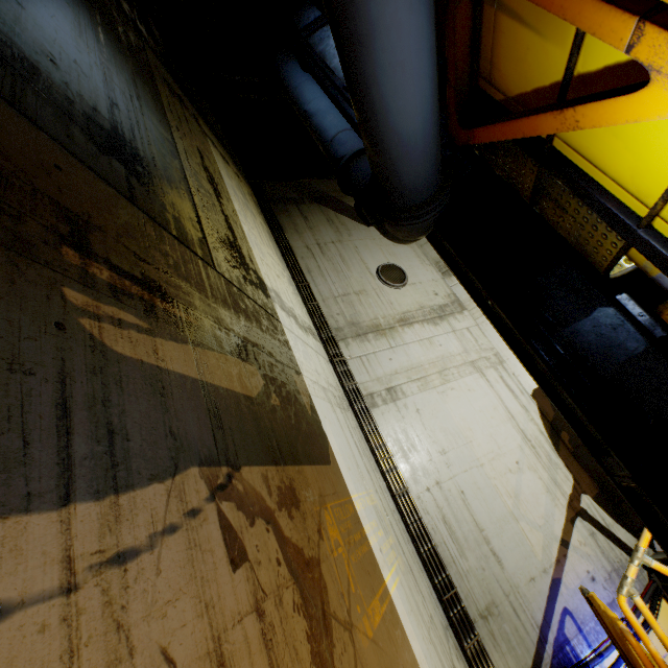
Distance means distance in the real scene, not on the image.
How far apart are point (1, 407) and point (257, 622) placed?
140 centimetres

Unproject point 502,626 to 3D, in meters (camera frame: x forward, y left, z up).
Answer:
(4.77, -2.41, -4.18)

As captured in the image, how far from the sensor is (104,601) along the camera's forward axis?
1040 mm

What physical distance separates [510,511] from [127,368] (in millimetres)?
6449

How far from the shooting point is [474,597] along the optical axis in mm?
4887

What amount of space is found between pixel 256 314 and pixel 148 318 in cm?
191

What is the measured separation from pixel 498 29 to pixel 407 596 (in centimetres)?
484

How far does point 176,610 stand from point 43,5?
15.2 feet

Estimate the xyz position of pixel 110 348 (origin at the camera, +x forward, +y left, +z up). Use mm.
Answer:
(1591, 1066, -67)

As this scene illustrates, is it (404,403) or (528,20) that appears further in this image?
(404,403)

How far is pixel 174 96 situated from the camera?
6070 millimetres

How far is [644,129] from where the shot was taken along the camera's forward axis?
4.40 feet

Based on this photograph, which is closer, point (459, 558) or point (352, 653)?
point (352, 653)

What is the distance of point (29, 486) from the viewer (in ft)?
3.33

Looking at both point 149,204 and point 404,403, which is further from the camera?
point 404,403

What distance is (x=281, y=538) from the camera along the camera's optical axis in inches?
81.2

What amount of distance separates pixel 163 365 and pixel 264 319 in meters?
2.21

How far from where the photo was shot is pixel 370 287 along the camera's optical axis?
803 cm

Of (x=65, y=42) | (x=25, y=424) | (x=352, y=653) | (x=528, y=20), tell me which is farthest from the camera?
(x=65, y=42)

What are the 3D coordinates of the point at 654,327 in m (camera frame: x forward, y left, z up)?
(2.10, -2.02, 0.04)

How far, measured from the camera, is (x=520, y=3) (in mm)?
1562

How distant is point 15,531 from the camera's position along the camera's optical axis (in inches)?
36.6

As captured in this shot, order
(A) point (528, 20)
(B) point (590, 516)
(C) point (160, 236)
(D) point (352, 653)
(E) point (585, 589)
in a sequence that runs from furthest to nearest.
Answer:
(B) point (590, 516)
(E) point (585, 589)
(C) point (160, 236)
(D) point (352, 653)
(A) point (528, 20)
